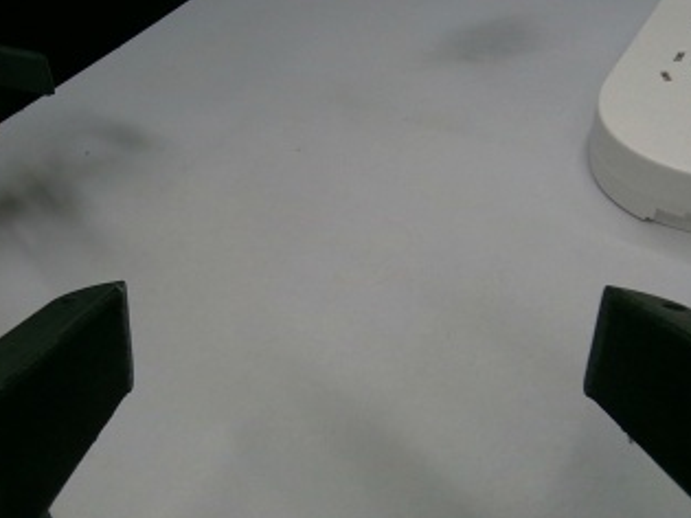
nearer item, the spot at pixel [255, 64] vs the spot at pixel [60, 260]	spot at pixel [60, 260]
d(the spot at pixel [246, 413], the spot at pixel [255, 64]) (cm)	30.2
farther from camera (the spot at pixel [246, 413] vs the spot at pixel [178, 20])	spot at pixel [178, 20]
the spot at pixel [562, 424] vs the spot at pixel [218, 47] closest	spot at pixel [562, 424]
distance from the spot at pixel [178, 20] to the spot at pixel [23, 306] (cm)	39.3
